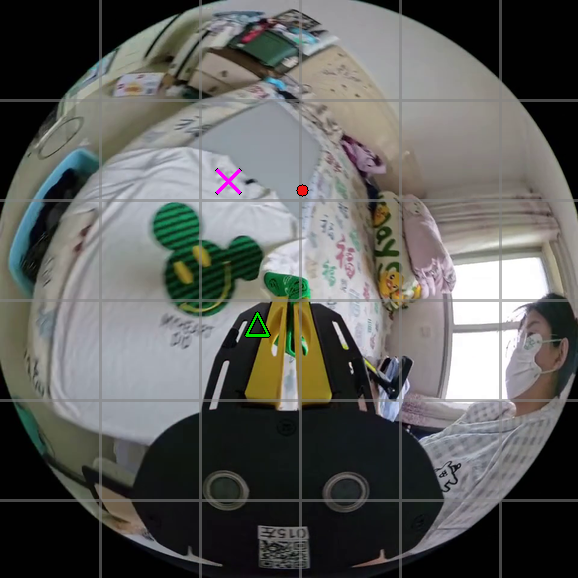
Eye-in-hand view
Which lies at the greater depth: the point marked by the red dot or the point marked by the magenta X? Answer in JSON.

{"answer": "point marked by the red dot"}

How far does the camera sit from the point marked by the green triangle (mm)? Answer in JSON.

{"answer_mm": 96}

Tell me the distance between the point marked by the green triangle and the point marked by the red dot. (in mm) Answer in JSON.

{"answer_mm": 645}

